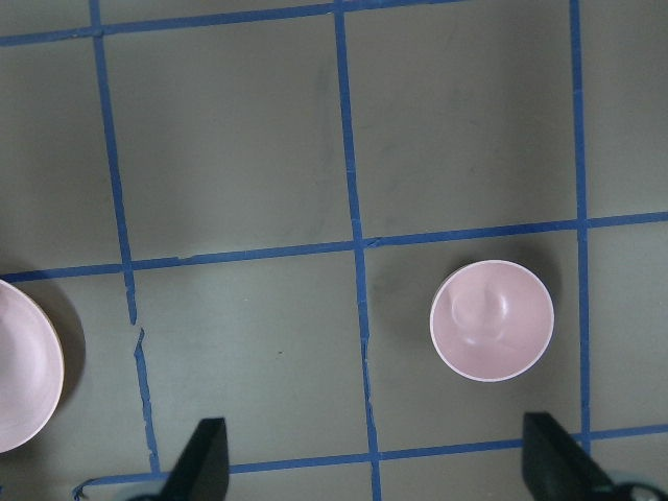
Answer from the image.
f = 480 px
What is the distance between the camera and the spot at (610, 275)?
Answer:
The depth is 0.511 m.
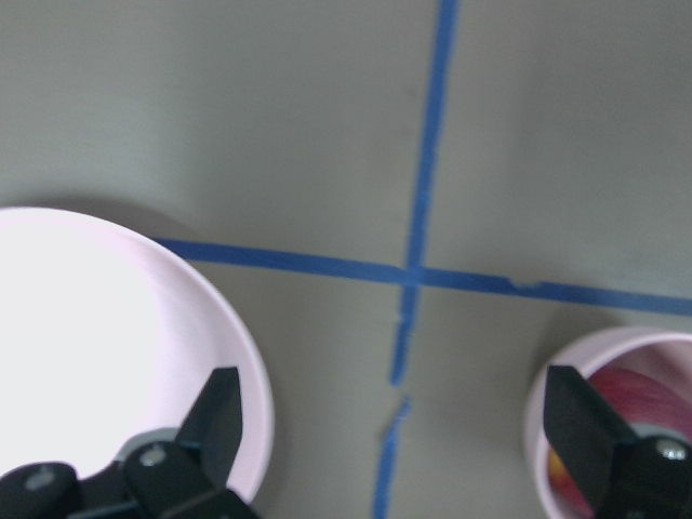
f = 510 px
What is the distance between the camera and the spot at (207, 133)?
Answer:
The depth is 0.245 m.
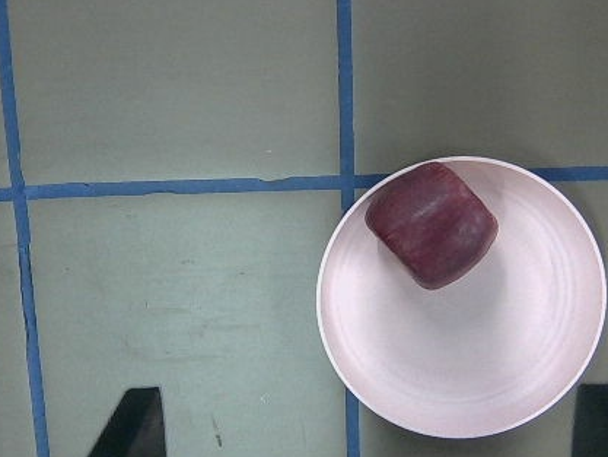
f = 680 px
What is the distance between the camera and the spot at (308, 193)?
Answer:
The depth is 0.483 m.
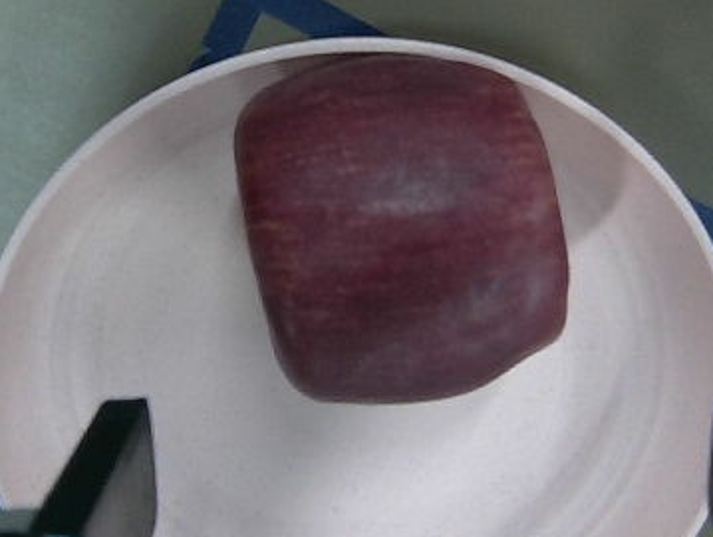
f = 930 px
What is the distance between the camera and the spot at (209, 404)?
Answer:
The depth is 0.265 m.
